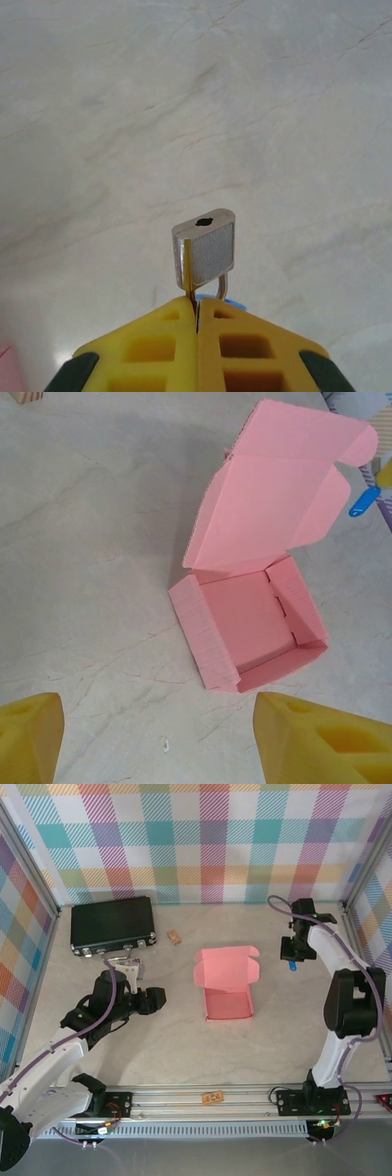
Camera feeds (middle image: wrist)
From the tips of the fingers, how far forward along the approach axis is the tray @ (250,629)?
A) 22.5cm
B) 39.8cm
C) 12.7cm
A)

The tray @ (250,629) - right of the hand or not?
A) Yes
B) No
A)

